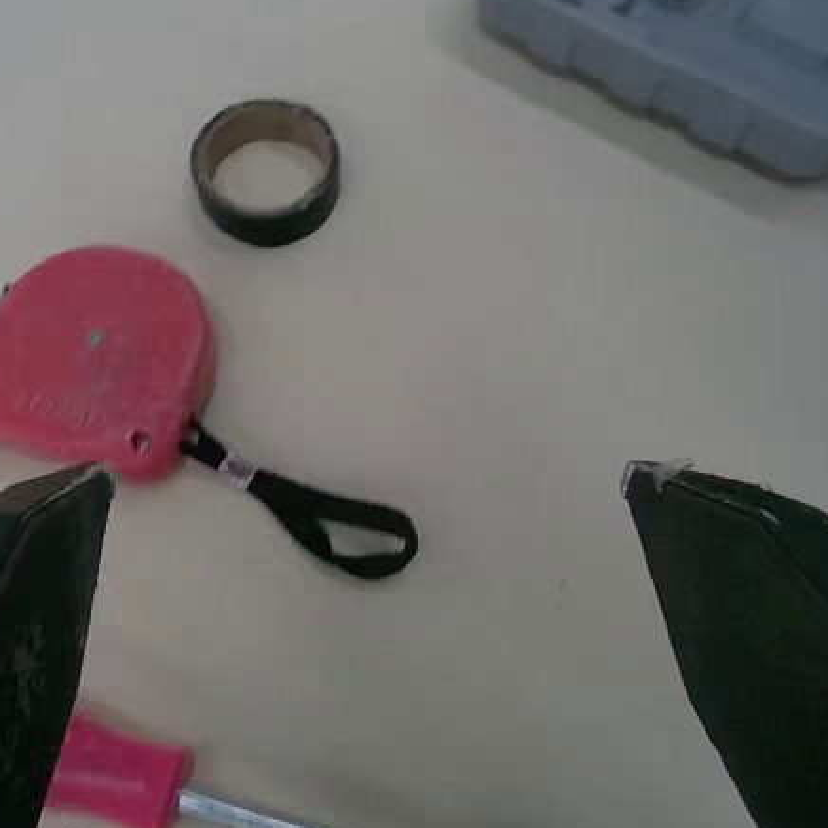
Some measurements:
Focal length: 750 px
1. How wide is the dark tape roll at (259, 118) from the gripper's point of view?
4.2 cm
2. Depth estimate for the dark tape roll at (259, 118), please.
22.1 cm
